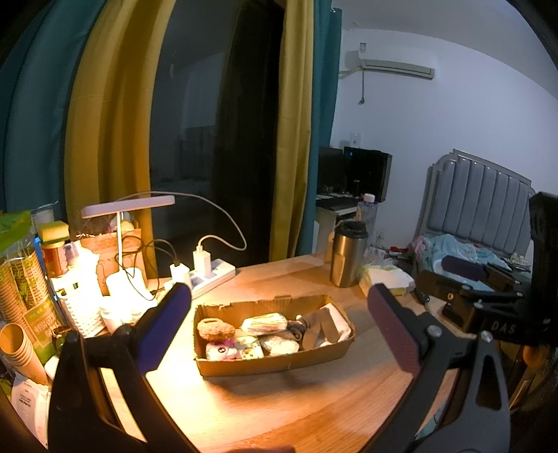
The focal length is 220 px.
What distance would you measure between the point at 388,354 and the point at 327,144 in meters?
1.618

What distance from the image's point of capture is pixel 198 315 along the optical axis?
1.118 feet

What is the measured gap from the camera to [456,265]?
0.566ft

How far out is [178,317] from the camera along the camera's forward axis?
0.302ft

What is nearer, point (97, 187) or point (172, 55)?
point (97, 187)

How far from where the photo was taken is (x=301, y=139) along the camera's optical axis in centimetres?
103.4

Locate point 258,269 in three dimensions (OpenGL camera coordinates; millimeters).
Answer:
(-56, -130, -612)

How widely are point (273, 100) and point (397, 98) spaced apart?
4.902 ft

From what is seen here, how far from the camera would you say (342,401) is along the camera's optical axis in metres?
0.238

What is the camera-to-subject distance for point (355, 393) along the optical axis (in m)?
0.249

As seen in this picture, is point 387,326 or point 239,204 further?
point 239,204

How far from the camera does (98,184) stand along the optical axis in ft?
1.387

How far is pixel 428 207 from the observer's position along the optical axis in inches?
67.60

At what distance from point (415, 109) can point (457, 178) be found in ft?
2.599

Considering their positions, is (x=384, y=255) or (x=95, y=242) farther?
(x=384, y=255)

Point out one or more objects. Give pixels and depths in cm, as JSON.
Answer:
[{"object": "brown fuzzy puff", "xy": [215, 329], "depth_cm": 29.6}, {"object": "shallow cardboard box", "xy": [279, 366], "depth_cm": 28.4}, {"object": "grey glove", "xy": [316, 329], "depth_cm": 34.3}]

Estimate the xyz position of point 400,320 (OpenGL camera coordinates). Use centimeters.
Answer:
(5.3, -4.1, -7.4)

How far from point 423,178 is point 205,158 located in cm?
195.2
